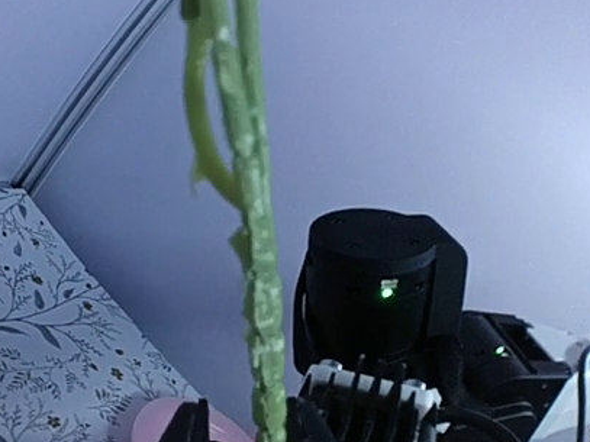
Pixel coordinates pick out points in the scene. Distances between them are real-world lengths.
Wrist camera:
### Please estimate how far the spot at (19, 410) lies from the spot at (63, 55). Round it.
44 centimeters

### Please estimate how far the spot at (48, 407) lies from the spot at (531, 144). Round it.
62 centimeters

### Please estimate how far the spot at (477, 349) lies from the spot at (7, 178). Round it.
69 centimeters

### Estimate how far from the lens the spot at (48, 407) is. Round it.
41 centimeters

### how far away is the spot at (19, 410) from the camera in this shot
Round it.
38 centimeters

